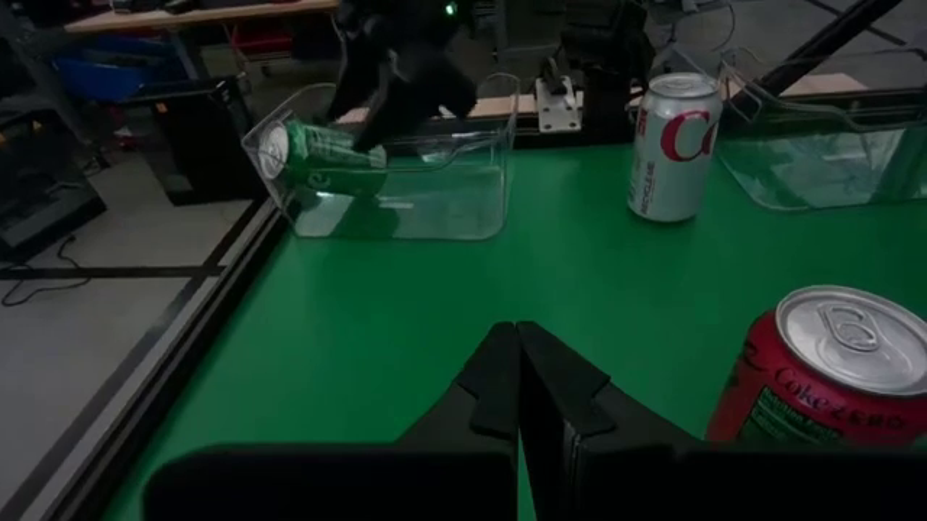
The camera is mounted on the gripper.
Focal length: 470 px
- Measure the width of the green Sprite can from the image.
- About 62 millimetres across.
- How long is the green Sprite can from one end to the other?
- 130 millimetres.
